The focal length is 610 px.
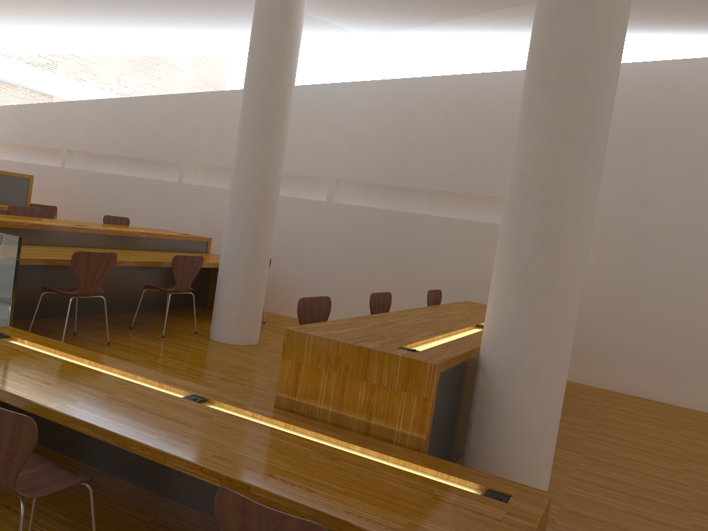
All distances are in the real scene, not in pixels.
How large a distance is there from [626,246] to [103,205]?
6636 millimetres

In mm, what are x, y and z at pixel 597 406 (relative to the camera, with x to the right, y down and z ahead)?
(1959, 1131, 4928)

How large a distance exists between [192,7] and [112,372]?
507 cm

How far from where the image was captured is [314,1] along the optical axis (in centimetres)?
598

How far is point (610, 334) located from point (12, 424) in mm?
4999

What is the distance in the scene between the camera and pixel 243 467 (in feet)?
7.04

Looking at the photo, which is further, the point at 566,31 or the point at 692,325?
the point at 692,325

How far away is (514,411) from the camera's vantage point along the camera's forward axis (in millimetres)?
2838

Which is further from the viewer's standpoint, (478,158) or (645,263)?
(478,158)

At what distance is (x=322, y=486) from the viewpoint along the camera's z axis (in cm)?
209

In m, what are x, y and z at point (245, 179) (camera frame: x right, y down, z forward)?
(-0.90, -0.72, 5.13)

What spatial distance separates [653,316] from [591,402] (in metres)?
1.10

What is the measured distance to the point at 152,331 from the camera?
17.2 feet

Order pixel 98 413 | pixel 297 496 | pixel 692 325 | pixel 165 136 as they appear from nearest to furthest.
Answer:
pixel 297 496
pixel 98 413
pixel 692 325
pixel 165 136

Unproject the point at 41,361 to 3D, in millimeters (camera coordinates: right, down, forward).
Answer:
(-1553, 480, 3051)

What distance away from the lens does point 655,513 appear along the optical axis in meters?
2.89

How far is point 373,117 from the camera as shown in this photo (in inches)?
264

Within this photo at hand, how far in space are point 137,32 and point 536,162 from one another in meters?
6.89

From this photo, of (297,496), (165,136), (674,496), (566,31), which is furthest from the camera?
(165,136)

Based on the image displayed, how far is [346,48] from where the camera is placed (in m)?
6.99

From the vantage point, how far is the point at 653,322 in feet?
18.0

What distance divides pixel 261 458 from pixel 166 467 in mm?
1105

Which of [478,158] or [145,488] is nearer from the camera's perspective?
[145,488]
